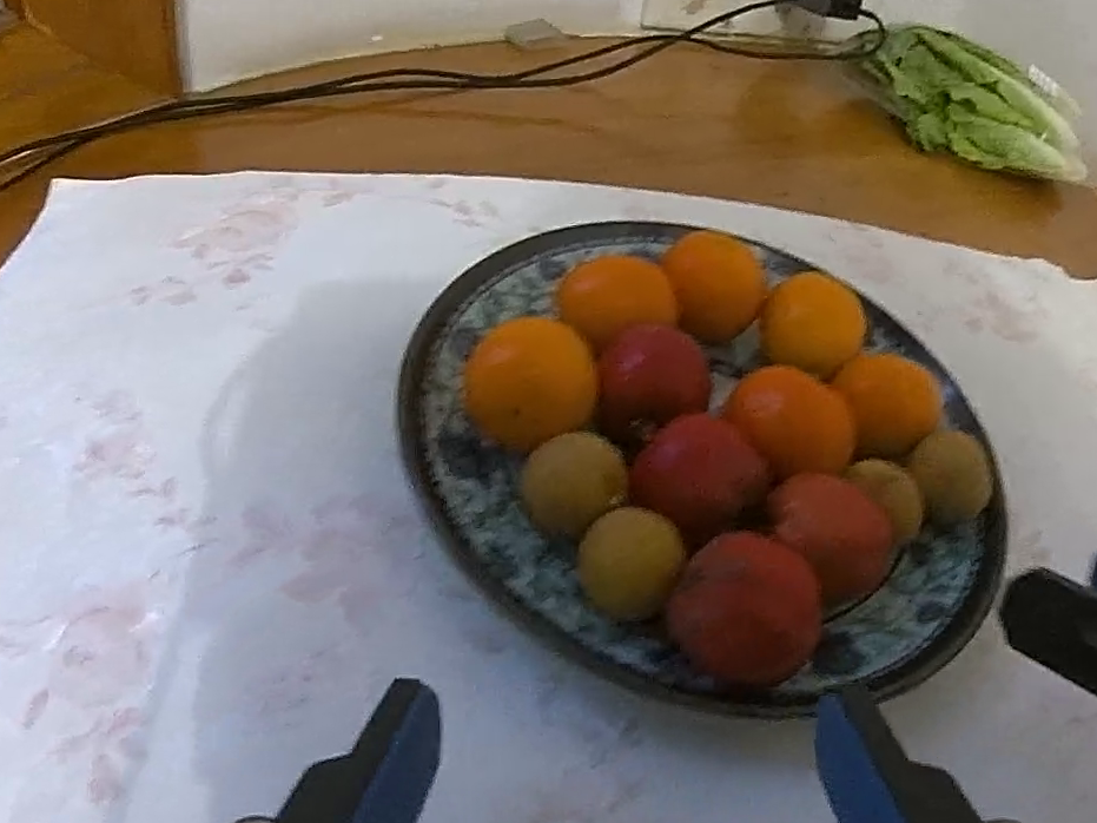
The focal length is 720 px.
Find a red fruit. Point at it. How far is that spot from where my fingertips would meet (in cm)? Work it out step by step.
Where the fingertips would meet: at (624, 696), depth ≈ 13.1 cm
Red fruit: at (744, 607), depth ≈ 13.7 cm
Forward = object depth - fingertip depth = 13.7 - 13.1 = 0.6 cm
Right of the fingertips ≈ 2.3 cm
Down from the fingertips ≈ -1.6 cm
Straight-line distance = sqrt(forward^2 + right^2 + down^2) = sqrt(0.6^2 + 2.3^2 + (-1.6)^2) = 2.9 cm
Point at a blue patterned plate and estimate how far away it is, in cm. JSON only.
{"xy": [926, 634], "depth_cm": 16.9}
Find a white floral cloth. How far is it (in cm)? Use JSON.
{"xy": [66, 528], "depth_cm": 15.0}
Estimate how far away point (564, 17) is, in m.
0.434
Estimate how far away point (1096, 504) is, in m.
0.235
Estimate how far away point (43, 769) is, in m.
0.115
